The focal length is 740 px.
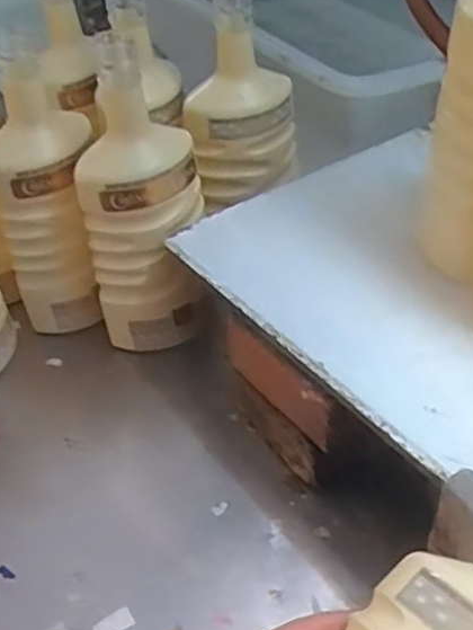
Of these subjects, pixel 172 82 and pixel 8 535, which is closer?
pixel 8 535

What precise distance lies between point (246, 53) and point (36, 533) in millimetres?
391

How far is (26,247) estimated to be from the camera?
0.59 metres

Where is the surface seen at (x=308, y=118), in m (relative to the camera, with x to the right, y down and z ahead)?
(0.062, -0.169, 0.651)

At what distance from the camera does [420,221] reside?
0.55 m

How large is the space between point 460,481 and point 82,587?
0.27 metres

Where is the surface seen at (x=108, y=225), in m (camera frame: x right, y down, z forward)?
(-0.094, -0.065, 0.560)

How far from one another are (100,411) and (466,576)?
0.36m

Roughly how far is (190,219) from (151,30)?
15.8 cm

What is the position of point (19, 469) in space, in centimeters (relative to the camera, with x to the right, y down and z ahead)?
(-16.3, 11.6, 55.9)

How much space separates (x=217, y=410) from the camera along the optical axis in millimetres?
603

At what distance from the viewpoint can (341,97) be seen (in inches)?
25.33

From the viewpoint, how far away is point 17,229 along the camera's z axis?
1.906ft

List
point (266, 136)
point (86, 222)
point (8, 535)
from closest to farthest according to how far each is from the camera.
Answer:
point (8, 535), point (86, 222), point (266, 136)

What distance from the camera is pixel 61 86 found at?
2.084ft

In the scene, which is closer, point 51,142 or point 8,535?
point 8,535

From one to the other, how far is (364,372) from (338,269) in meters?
0.11

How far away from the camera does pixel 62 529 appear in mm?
519

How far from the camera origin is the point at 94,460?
0.56m

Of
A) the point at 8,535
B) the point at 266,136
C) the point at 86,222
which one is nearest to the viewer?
the point at 8,535

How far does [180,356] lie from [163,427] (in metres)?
0.08

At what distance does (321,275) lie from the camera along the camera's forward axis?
1.774 ft

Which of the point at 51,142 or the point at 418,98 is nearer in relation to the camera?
the point at 51,142
